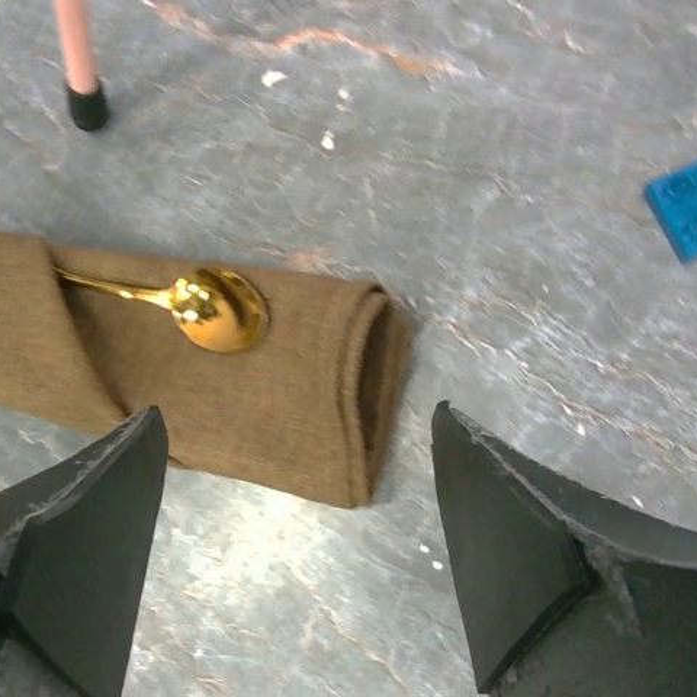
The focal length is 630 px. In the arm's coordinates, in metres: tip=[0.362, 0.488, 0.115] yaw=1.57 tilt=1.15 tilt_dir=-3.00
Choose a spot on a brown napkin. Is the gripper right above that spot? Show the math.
Brown napkin: pixel (70, 355)
Spot straight below the gripper: (374, 451)
Gap right in the picture ≈ -0.129 m
Gap up in the picture ≈ 0.043 m
Picture right, in the arm's axes = (cos(yaw), sin(yaw)) = (cos(1.57), sin(1.57)) = (0.001, 1.000)
Picture up, in the arm's axes = (-sin(yaw), cos(yaw)) = (-1.000, 0.001)
Move = gap right × picture right + gap up × picture up = -0.129 × (0.001, 1.000) + 0.043 × (-1.000, 0.001) = (-0.043, -0.129) m
Goal = tip + move = (0.362, 0.488) + (-0.043, -0.129) = (0.319, 0.359) m
Length of the move = √((-0.043)² + (-0.129)²) = 0.136 m
Lined up (within 0.02 m)? 0.136 ≥ 0.02, so no
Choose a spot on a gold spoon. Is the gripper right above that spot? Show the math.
Gold spoon: pixel (215, 304)
Spot straight below the gripper: (374, 451)
Gap right in the picture ≈ -0.057 m
Gap up in the picture ≈ 0.056 m
Picture right, in the arm's axes = (cos(yaw), sin(yaw)) = (cos(1.57), sin(1.57)) = (0.001, 1.000)
Picture up, in the arm's axes = (-sin(yaw), cos(yaw)) = (-1.000, 0.001)
Move = gap right × picture right + gap up × picture up = -0.057 × (0.001, 1.000) + 0.056 × (-1.000, 0.001) = (-0.056, -0.057) m
Goal = tip + move = (0.362, 0.488) + (-0.056, -0.057) = (0.306, 0.431) m
Length of the move = √((-0.056)² + (-0.057)²) = 0.080 m
Lined up (within 0.02 m)? 0.080 ≥ 0.02, so no
